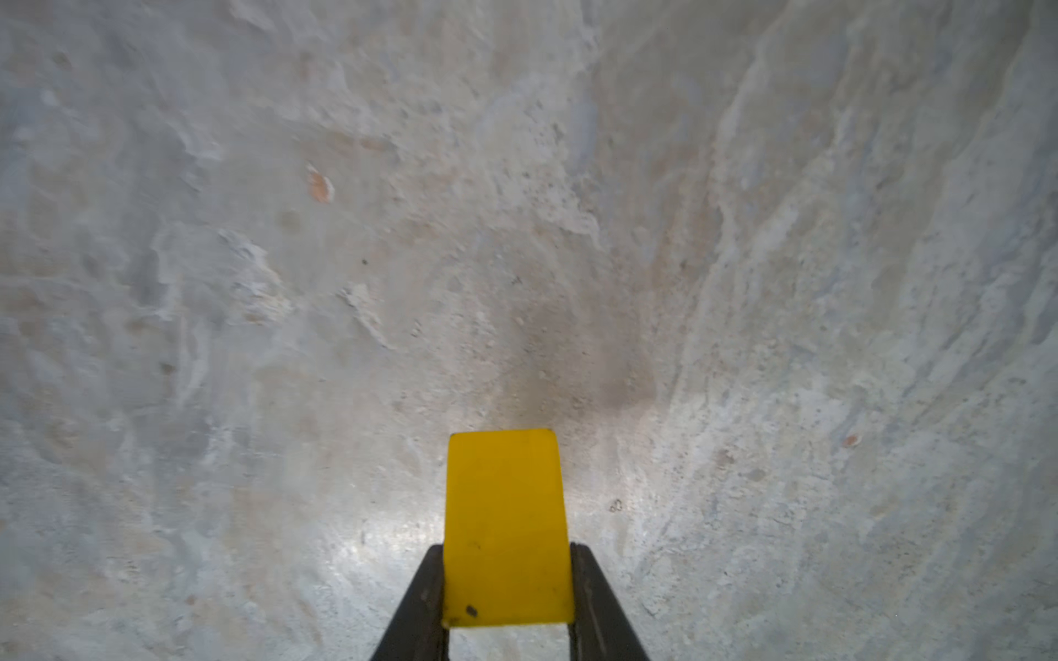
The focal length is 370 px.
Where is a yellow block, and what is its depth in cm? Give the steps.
Position in the image: (508, 572)
Edge pixels: (445, 530), (566, 525)
Apparent size = sqrt((566 - 445)^2 + (530 - 525)^2) = 121 px
Actual size ≈ 2.9 cm
Depth = focal length * actual size / apparent size = 370 * 2.9 / 121 = 8.9 cm
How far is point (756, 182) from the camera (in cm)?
11.8
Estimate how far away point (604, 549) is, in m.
0.143
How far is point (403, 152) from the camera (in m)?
0.122
